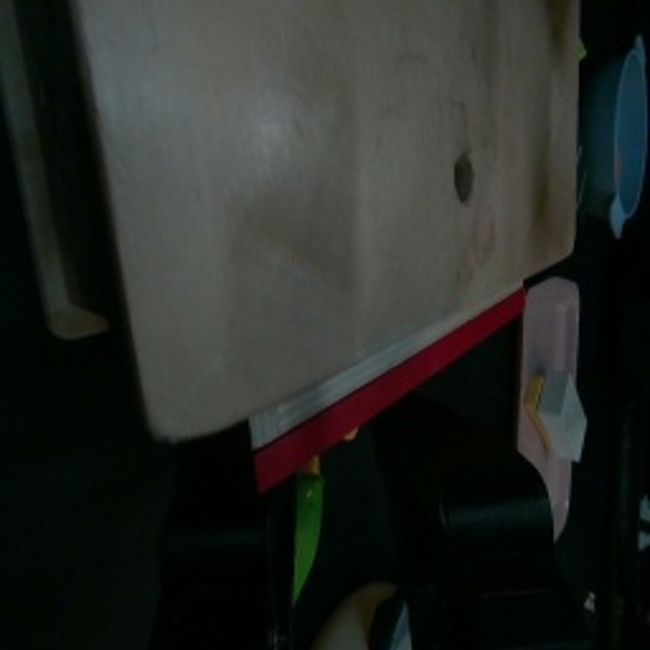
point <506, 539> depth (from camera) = 72 mm
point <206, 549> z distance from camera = 69 mm
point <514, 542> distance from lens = 72 mm
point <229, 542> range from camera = 69 mm
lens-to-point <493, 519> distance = 71 mm
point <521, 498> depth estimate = 72 mm
